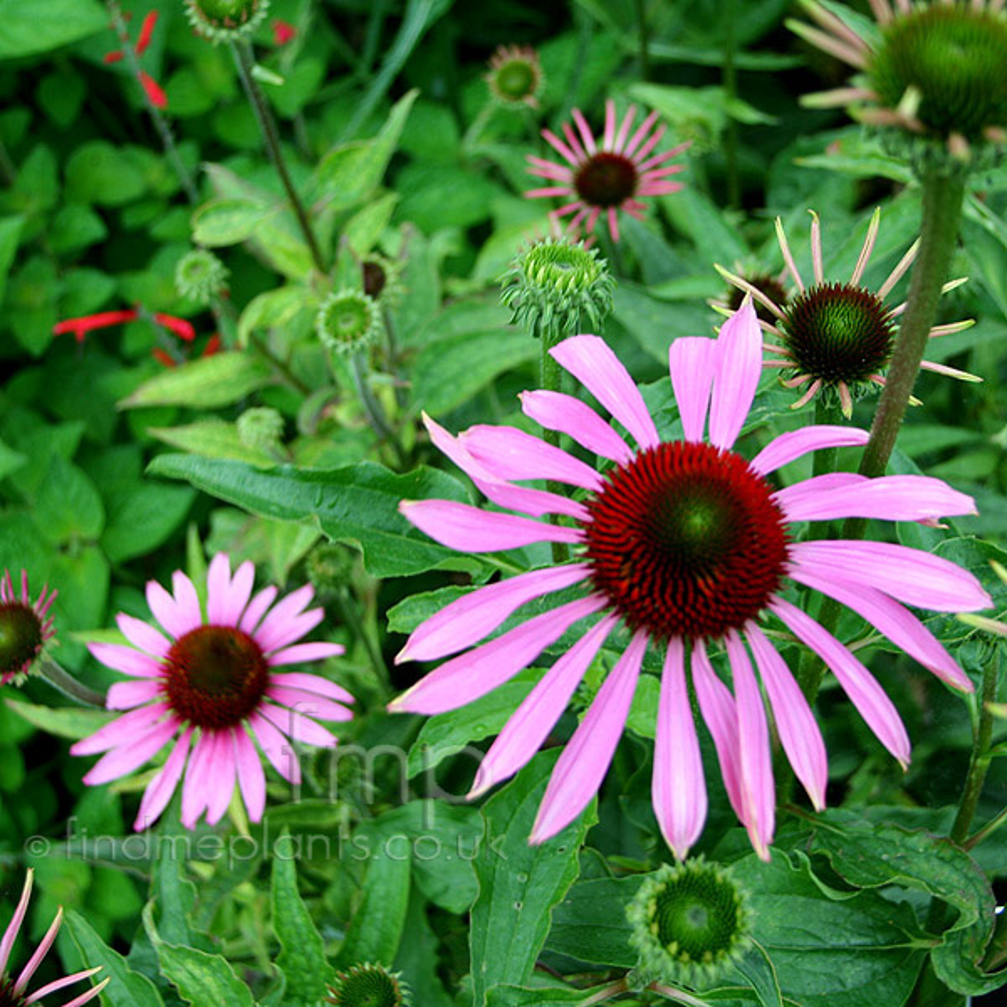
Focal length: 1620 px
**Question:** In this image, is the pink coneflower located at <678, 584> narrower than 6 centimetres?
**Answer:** No.

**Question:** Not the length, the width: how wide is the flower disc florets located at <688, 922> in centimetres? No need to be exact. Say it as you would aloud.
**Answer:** Two centimetres.

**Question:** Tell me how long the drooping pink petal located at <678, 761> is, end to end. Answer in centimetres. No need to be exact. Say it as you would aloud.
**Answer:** Four centimetres.

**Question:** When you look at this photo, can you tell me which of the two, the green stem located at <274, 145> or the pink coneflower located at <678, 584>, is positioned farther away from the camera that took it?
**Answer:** The green stem.

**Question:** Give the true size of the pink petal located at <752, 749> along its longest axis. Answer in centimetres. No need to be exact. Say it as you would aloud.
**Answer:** Four centimetres.

